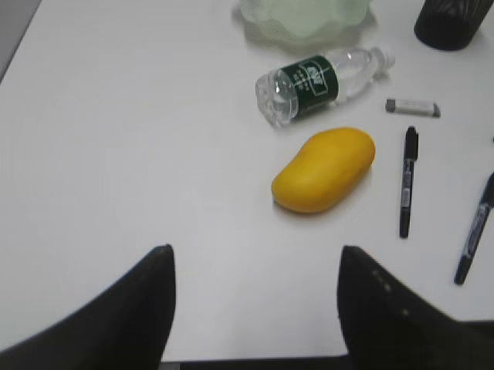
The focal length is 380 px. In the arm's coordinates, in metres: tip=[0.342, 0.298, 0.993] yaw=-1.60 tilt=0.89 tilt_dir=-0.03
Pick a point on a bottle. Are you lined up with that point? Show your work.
Bottle: pixel (316, 81)
Spot straight below the gripper: (249, 350)
Error right in the picture ≈ 0.071 m
Error up in the picture ≈ 0.264 m
Picture right, in the arm's axes = (cos(yaw), sin(yaw)) = (cos(-1.60), sin(-1.60)) = (-0.029, -1.000)
Picture up, in the arm's axes = (-sin(yaw), cos(yaw)) = (1.000, -0.029)
Move = error right × picture right + error up × picture up = 0.071 × (-0.029, -1.000) + 0.264 × (1.000, -0.029) = (0.262, -0.079) m
Goal = tip + move = (0.342, 0.298) + (0.262, -0.079) = (0.604, 0.219) m
Distance to move = √(0.262² + (-0.079)²) = 0.274 m
Lined up (within 0.02 m)? 0.274 ≥ 0.02, so no
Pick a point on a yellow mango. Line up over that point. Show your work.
Yellow mango: pixel (335, 158)
Spot straight below the gripper: (249, 350)
Error right in the picture ≈ 0.080 m
Error up in the picture ≈ 0.161 m
Picture right, in the arm's axes = (cos(yaw), sin(yaw)) = (cos(-1.60), sin(-1.60)) = (-0.029, -1.000)
Picture up, in the arm's axes = (-sin(yaw), cos(yaw)) = (1.000, -0.029)
Move = error right × picture right + error up × picture up = 0.080 × (-0.029, -1.000) + 0.161 × (1.000, -0.029) = (0.159, -0.085) m
Goal = tip + move = (0.342, 0.298) + (0.159, -0.085) = (0.501, 0.213) m
Distance to move = √(0.159² + (-0.085)²) = 0.180 m
Lined up to begin with (within 0.02 m)? 0.180 ≥ 0.02, so no
